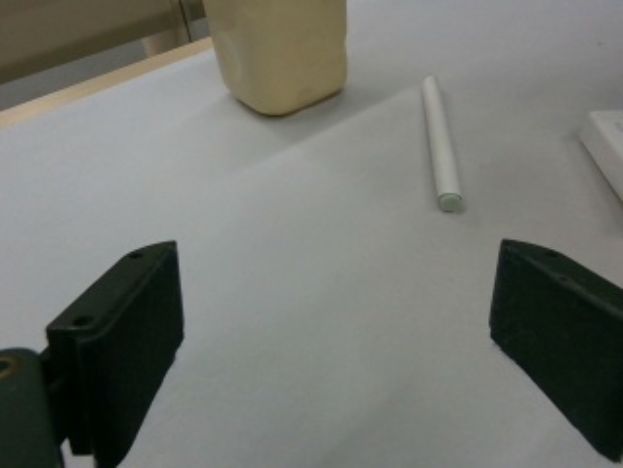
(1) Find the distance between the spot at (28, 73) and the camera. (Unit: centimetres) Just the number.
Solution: 134.0
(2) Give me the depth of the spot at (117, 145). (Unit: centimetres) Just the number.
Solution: 31.8
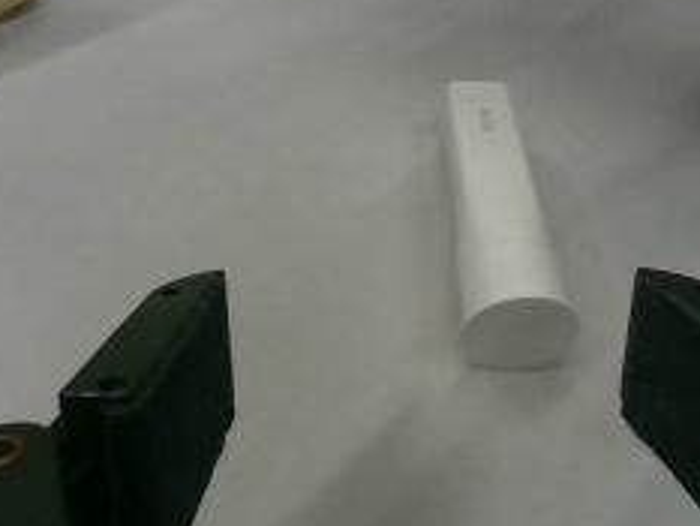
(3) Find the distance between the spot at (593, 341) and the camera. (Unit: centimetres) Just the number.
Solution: 16.2
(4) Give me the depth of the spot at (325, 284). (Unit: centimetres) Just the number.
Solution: 17.4
